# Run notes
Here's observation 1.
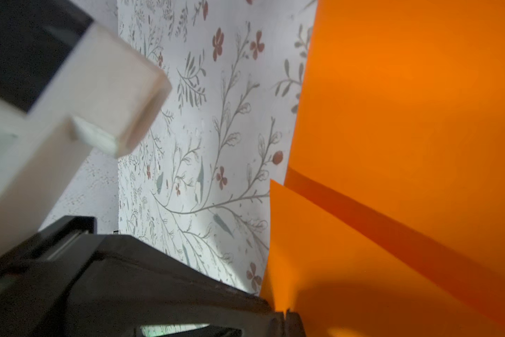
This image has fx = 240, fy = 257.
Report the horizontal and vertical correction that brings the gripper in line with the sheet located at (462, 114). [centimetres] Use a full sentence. Aiming the tool tip at the sheet located at (462, 114) without moving forward requires 4.2 cm right and 7.8 cm up.
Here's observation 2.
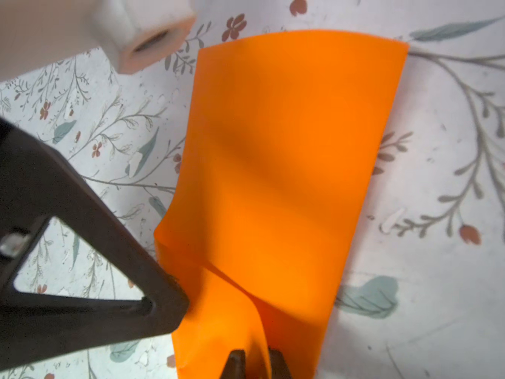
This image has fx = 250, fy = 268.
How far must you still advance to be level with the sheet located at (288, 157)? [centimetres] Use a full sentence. The axial distance from the jaws to the sheet located at (288, 157) is 4.8 cm.
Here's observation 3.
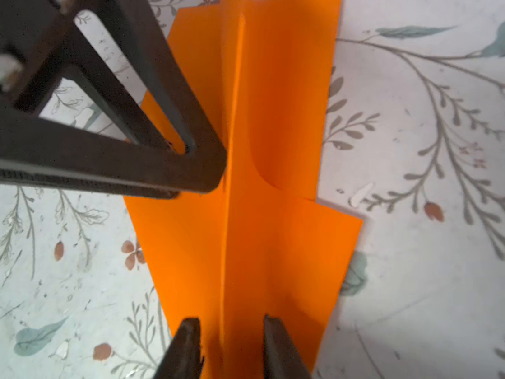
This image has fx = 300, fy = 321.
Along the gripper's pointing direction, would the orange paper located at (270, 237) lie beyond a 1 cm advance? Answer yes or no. yes
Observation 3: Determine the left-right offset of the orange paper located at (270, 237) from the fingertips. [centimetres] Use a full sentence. Centering the tool tip on the orange paper located at (270, 237) calls for a sideways translation of 1.4 cm right.
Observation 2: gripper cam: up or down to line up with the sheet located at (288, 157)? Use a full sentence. To be aimed dead at the sheet located at (288, 157), I should move in my camera view up.
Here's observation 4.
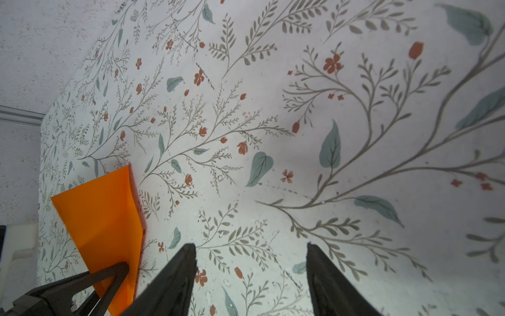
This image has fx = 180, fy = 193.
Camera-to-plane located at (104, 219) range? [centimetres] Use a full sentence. Seen from the camera, the plane located at (104, 219) lies at a depth of 22.9 cm.
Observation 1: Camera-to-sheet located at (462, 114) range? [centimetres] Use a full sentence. The distance between the camera and the sheet located at (462, 114) comes out to 5.4 cm.
